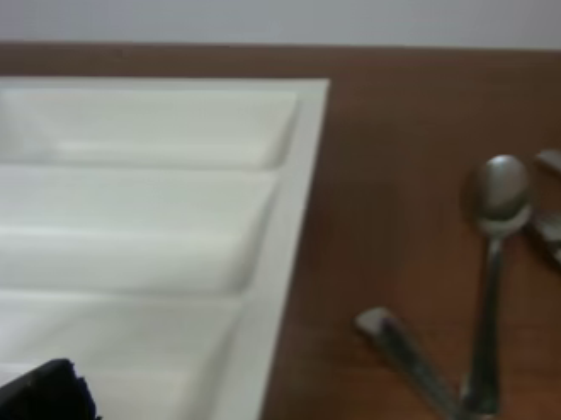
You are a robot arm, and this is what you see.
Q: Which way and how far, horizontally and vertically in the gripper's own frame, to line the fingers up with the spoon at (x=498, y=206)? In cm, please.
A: Shift 10.6 cm right and 10.2 cm down.
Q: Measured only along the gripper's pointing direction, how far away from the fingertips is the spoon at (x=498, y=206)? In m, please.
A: Looks like 0.276 m.
